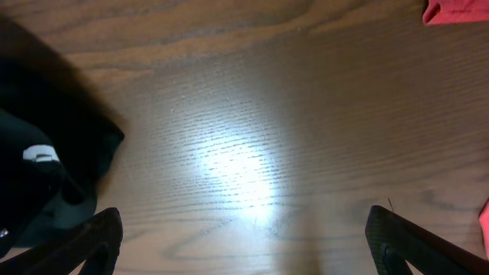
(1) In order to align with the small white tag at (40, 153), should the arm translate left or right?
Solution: left
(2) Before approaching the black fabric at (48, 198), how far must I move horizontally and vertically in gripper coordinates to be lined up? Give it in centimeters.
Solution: 19.0 centimeters left; 8.4 centimeters down
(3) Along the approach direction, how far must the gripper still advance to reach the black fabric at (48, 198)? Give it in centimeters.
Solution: 12.0 centimeters
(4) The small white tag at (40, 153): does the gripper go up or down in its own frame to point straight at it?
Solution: down
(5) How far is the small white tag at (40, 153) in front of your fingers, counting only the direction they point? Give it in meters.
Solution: 0.132 meters
